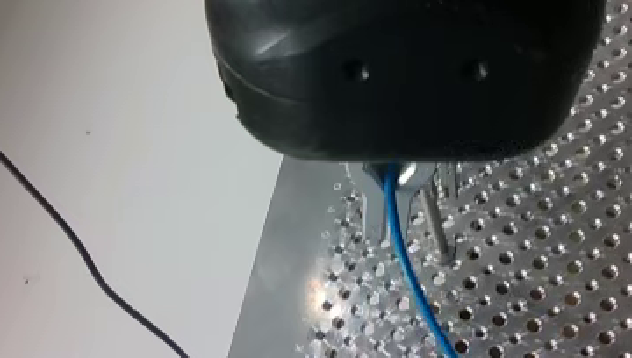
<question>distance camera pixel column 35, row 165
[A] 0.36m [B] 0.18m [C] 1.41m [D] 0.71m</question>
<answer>[C] 1.41m</answer>
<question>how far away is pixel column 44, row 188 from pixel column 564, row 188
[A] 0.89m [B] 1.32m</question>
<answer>[B] 1.32m</answer>
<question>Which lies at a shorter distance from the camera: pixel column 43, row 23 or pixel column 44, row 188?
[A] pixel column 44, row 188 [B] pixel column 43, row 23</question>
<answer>[A] pixel column 44, row 188</answer>
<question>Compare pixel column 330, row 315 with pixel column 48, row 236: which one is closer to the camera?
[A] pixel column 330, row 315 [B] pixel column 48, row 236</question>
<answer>[A] pixel column 330, row 315</answer>
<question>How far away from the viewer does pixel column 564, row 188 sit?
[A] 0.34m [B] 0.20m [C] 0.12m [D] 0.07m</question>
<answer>[A] 0.34m</answer>
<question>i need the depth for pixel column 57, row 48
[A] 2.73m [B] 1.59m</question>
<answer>[B] 1.59m</answer>
